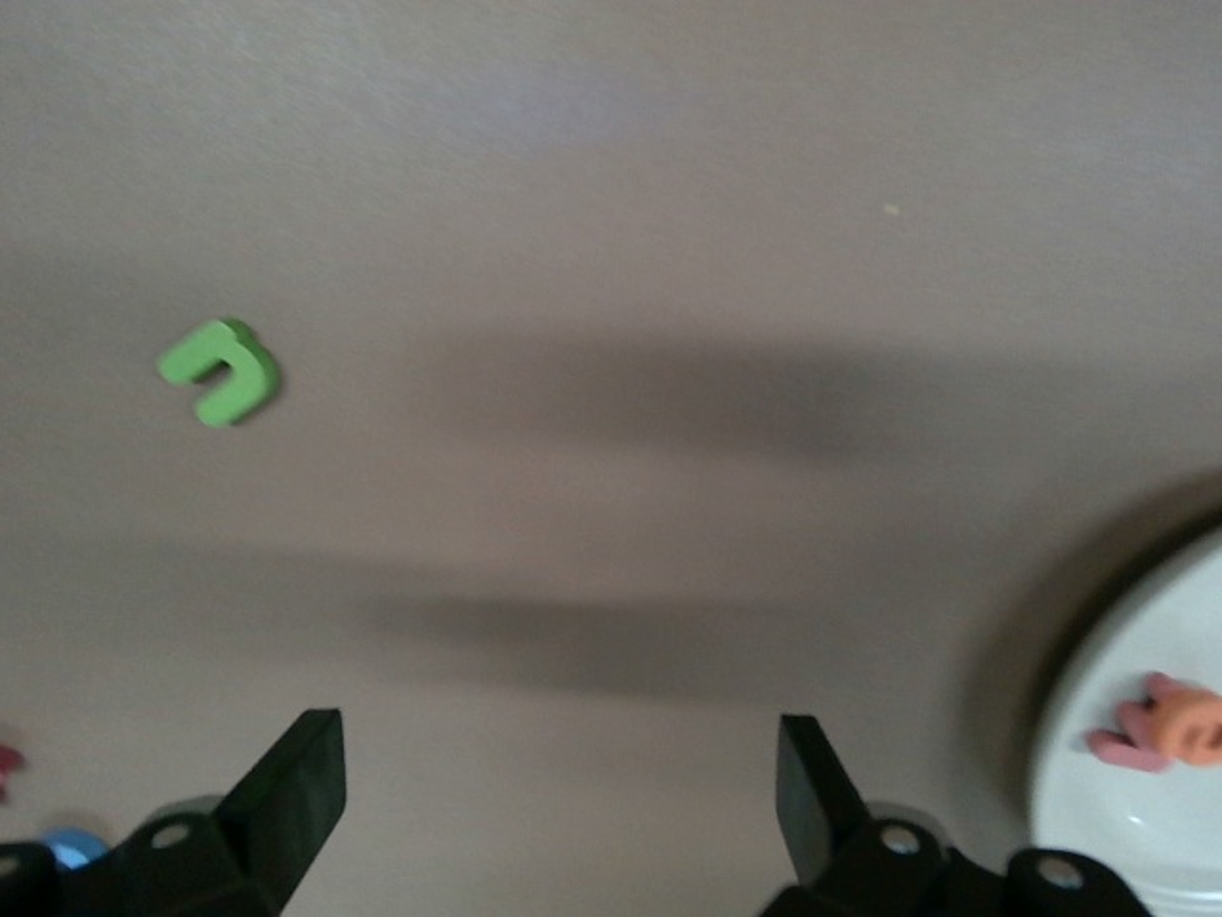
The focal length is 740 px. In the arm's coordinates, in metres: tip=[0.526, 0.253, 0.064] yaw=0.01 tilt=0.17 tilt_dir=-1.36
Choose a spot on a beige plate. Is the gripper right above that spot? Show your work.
Beige plate: pixel (1117, 818)
Where the gripper would land: (571, 587)
Error right in the image: about 0.195 m
Error up in the image: about -0.096 m
Image right, in the arm's axes = (cos(yaw), sin(yaw)) = (cos(0.01), sin(0.01)) = (1.000, 0.010)
Image up, in the arm's axes = (-sin(yaw), cos(yaw)) = (-0.010, 1.000)
Move = error right * image right + error up * image up = 0.195 * (1.000, 0.010) + (-0.096) * (-0.010, 1.000) = (0.196, -0.094) m
Target = tip + move = (0.526, 0.253) + (0.196, -0.094) = (0.722, 0.159) m
Distance to move = sqrt(0.196^2 + (-0.094)^2) = 0.217 m
Lined up (within 0.02 m)? 0.217 >= 0.02, so no
